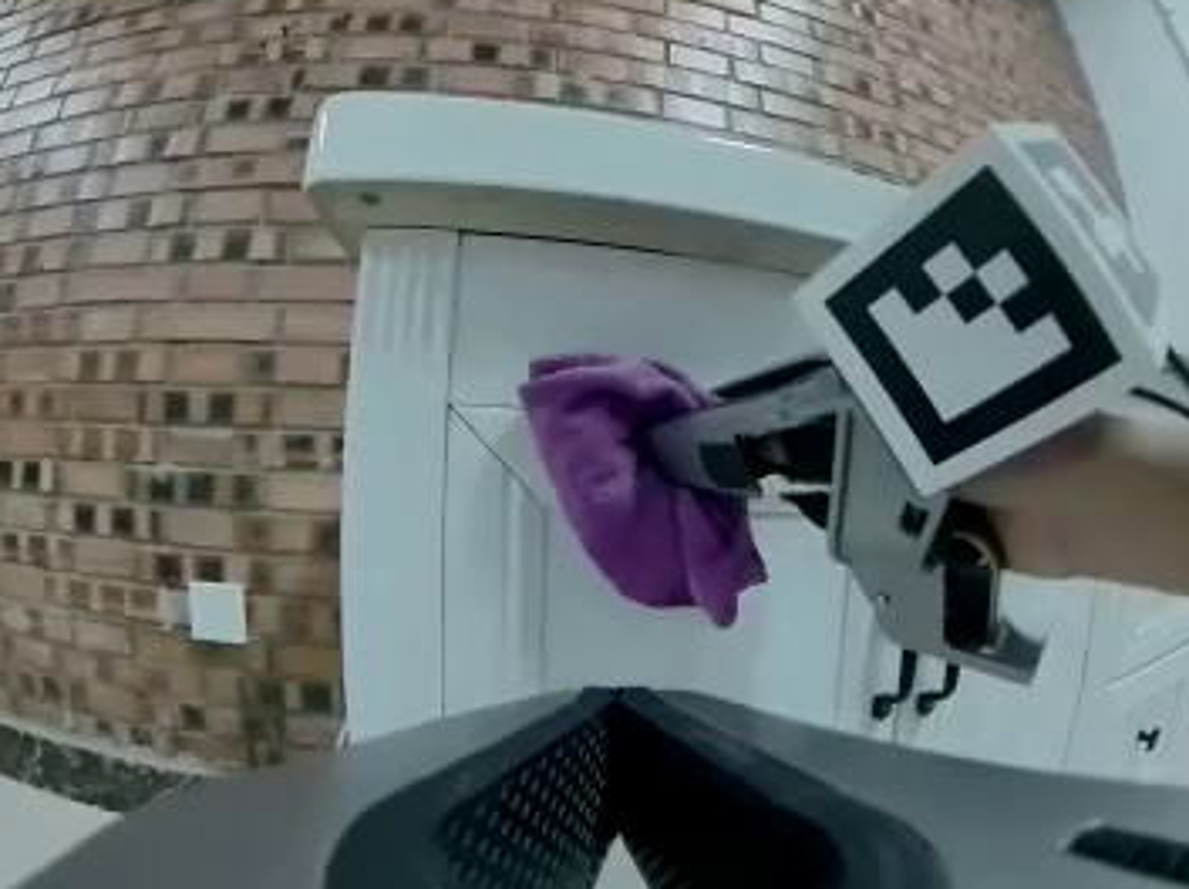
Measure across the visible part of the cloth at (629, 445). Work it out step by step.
True size ≈ 11.5 cm
Opposite edges: (601, 354), (680, 608)
Apparent size = √((680 − 601)² + (608 − 354)²) = 266 px
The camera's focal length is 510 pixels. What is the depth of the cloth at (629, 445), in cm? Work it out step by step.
Depth = focal length × true size / apparent size = 510 × 11.5 / 266 = 22.0 cm
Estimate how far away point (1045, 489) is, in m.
0.111
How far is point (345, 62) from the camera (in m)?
0.638
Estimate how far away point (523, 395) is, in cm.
21.7
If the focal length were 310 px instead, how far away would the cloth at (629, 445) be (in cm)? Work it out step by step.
Depth = focal length × true size / apparent size = 310 × 11.5 / 266 = 13.4 cm
